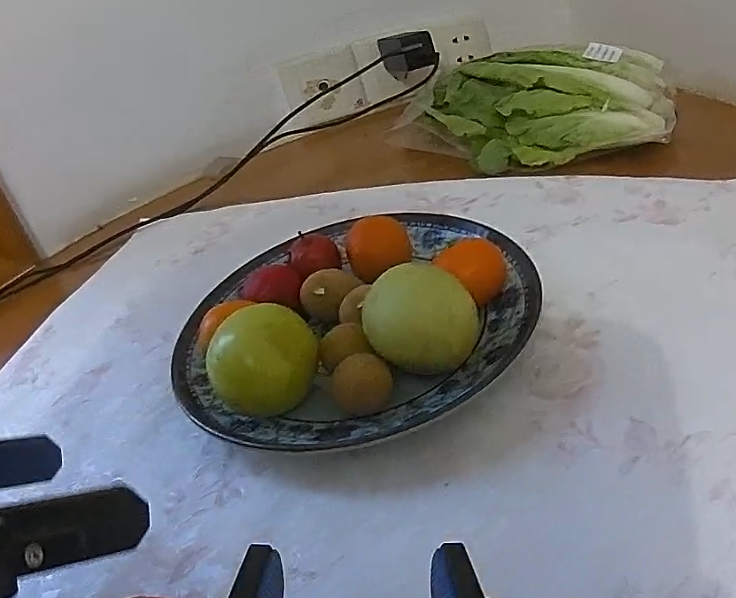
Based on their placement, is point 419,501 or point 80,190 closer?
point 419,501

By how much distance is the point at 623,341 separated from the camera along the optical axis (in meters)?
0.219

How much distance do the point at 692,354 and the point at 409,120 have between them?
11.71 inches

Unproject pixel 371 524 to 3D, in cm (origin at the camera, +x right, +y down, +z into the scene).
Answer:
(0.1, 7.6, 17.4)

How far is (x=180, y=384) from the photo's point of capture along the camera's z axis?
0.235 meters

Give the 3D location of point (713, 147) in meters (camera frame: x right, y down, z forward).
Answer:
(0.295, -0.148, 0.396)

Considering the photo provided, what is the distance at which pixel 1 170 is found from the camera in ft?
1.631

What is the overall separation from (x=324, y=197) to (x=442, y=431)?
10.97 inches

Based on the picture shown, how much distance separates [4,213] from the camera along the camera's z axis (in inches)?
19.99

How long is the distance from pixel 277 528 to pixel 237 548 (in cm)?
1.7

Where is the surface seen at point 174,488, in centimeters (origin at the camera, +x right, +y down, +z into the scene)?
(-8.1, 7.6, 20.7)

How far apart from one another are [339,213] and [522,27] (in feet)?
1.539

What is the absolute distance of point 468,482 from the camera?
0.179 m

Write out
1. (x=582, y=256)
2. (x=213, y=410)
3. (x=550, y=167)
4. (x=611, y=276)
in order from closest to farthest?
(x=213, y=410), (x=611, y=276), (x=582, y=256), (x=550, y=167)

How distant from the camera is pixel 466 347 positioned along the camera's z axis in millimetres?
204

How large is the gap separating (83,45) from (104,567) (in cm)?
53.1

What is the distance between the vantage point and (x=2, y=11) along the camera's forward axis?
42.6 centimetres

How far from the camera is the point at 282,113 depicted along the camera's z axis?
60.9cm

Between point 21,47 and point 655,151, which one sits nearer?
point 655,151

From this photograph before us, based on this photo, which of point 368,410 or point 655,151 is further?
point 655,151

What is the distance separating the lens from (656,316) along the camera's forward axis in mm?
227

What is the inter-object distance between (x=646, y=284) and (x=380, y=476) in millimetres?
163

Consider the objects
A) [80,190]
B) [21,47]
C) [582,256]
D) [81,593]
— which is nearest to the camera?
[81,593]
